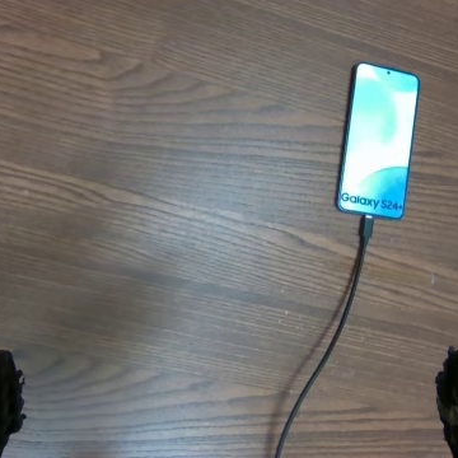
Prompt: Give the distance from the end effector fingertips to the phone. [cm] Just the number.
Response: 39.5

